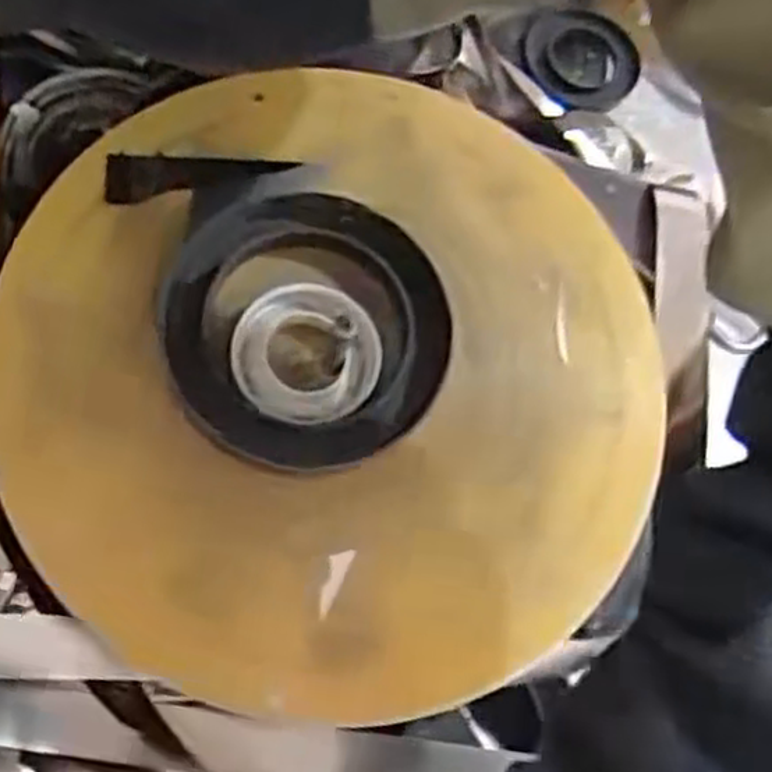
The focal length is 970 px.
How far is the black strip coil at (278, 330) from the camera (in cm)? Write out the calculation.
Edge pixels: (109, 155), (421, 417)
Actual size ≈ 20.6 cm
Apparent size = sqrt((421 - 109)^2 + (417 - 155)^2) = 407 px
Distance = focal length * actual size / apparent size = 970 * 20.6 / 407 = 49.1 cm
